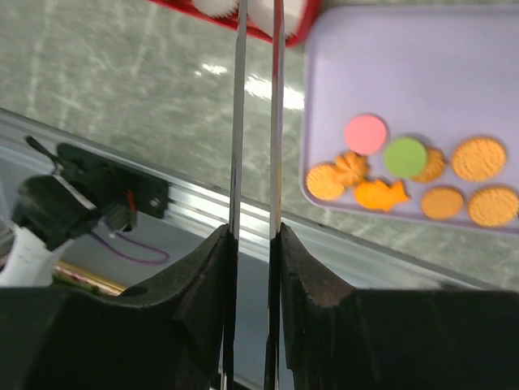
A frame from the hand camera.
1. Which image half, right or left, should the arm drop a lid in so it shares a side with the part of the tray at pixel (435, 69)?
Right.
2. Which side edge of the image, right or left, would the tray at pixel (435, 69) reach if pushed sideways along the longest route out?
Left.
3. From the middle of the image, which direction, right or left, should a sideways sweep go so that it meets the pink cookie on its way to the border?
Right.
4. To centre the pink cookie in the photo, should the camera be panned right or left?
Right.
